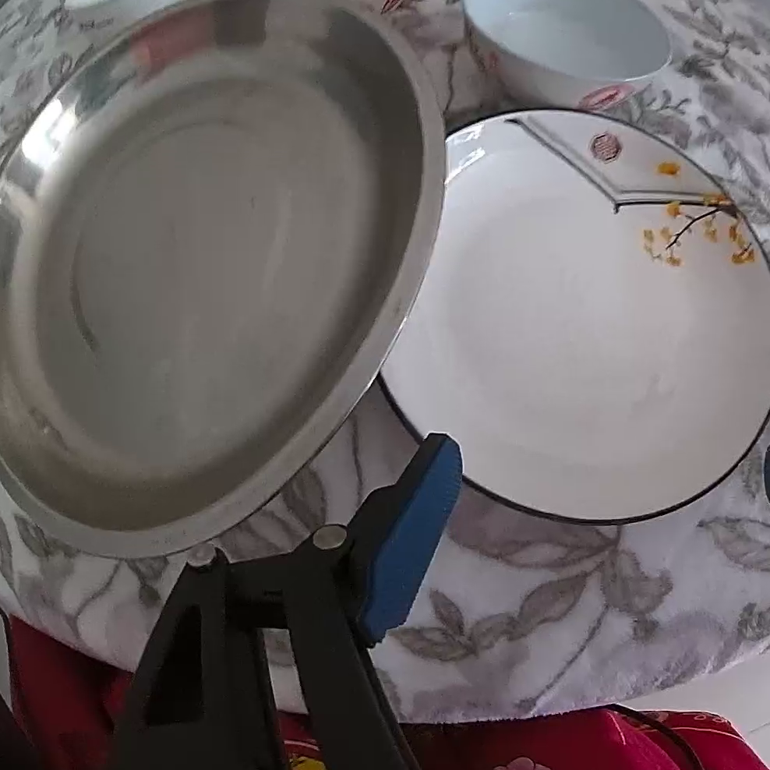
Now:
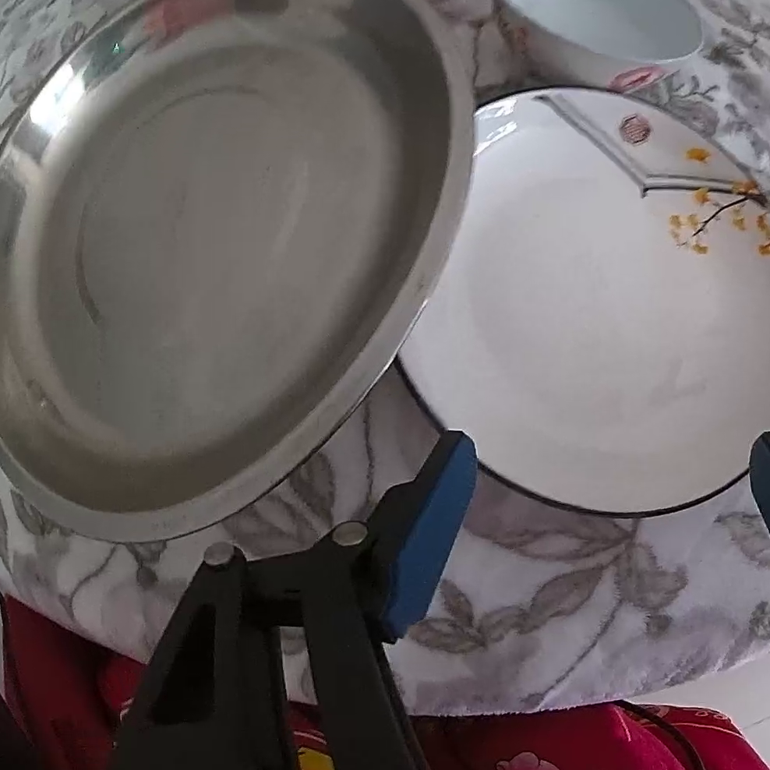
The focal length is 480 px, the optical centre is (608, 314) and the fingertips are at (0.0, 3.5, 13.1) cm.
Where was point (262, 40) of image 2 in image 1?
[242, 73]
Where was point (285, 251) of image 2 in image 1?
[272, 278]
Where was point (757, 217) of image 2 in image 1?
[729, 228]
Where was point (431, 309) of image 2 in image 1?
[410, 331]
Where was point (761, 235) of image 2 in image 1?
[734, 245]
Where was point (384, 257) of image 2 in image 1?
[365, 283]
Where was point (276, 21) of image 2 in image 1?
[255, 54]
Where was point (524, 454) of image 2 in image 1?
[508, 467]
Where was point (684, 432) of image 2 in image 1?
[664, 440]
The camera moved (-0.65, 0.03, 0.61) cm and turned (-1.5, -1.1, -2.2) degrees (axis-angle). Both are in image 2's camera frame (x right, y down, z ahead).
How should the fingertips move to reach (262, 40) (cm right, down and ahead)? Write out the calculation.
Same point in image 1: (242, 73)
Lens distortion: too large to triangulate
Depth by eye ≈ 13.7 cm
Right of the camera ≈ -14.6 cm
Down from the camera ≈ -11.6 cm
From the fingertips = (right, down, depth) - fingertips = (-14.6, -11.6, 13.7) - (0.0, 3.5, 13.1) = (-14.6, -15.1, 0.6) cm
Would closing now pinch that exact spot? no
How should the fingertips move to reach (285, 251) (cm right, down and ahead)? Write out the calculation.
Same point in image 1: (272, 278)
Lens distortion: too large to triangulate
Depth by eye ≈ 13.8 cm
Right of the camera ≈ -11.2 cm
Down from the camera ≈ -2.2 cm
From the fingertips = (right, down, depth) - fingertips = (-11.2, -2.2, 13.8) - (0.0, 3.5, 13.1) = (-11.2, -5.7, 0.7) cm
Would closing now pinch that exact spot? no
